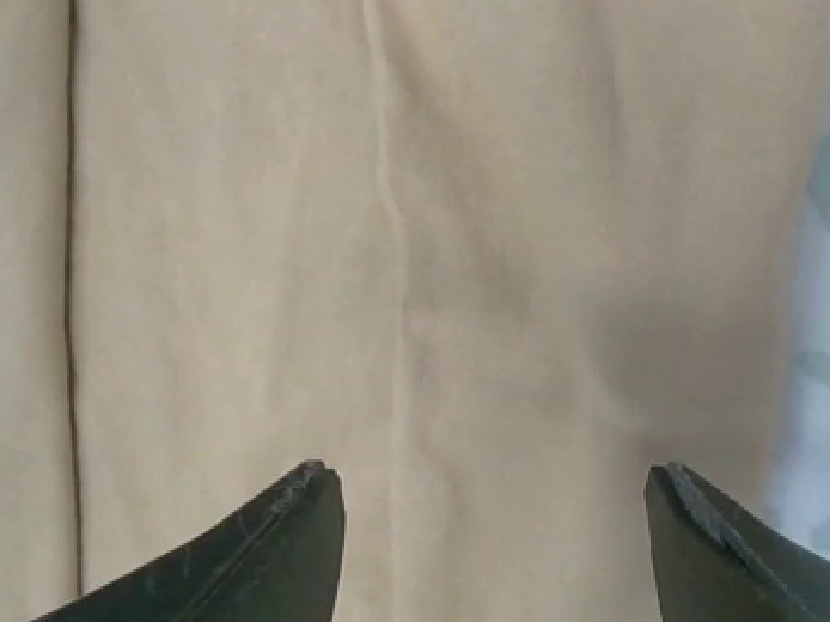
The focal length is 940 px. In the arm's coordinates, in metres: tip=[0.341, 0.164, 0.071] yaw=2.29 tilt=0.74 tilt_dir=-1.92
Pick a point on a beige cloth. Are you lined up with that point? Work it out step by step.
Beige cloth: at (355, 127)
Where the gripper would land if lowered straight down: (602, 394)
Offset right in the picture: about -0.055 m
Offset up in the picture: about 0.055 m
Picture right, in the arm's axes = (cos(yaw), sin(yaw)) = (cos(2.29), sin(2.29)) = (-0.659, 0.752)
Picture up, in the arm's axes = (-sin(yaw), cos(yaw)) = (-0.752, -0.659)
Move = offset right * picture right + offset up * picture up = -0.055 * (-0.659, 0.752) + 0.055 * (-0.752, -0.659) = (-0.005, -0.078) m
New position = tip + move = (0.341, 0.164) + (-0.005, -0.078) = (0.336, 0.086) m
Length of the move = sqrt((-0.005)^2 + (-0.078)^2) = 0.078 m
Lined up (within 0.02 m)? 0.078 >= 0.02, so no
